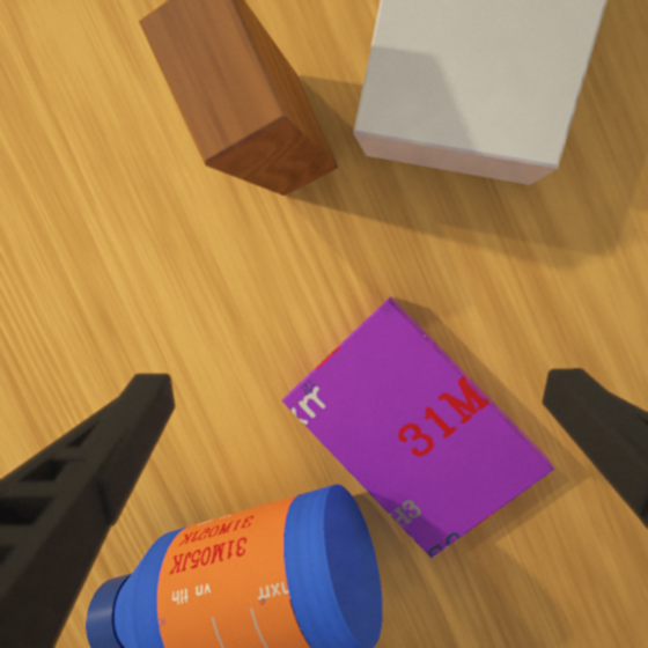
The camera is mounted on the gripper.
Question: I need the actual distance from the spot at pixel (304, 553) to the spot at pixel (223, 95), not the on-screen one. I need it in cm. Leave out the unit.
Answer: 13.6

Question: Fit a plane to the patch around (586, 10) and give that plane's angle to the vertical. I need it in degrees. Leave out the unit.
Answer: 90

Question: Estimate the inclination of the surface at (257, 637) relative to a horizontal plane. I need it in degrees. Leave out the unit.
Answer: 1

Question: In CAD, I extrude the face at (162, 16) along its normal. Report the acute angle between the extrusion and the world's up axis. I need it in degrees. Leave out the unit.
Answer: 0

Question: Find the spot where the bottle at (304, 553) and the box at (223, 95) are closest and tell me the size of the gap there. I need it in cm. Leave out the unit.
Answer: 11.0

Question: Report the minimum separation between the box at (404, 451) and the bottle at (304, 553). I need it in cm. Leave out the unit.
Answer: 0.6

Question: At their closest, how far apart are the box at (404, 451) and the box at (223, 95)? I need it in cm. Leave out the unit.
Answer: 5.2

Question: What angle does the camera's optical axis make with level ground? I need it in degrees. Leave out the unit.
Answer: 75

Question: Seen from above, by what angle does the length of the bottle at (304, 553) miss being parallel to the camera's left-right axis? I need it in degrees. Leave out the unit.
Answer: 23

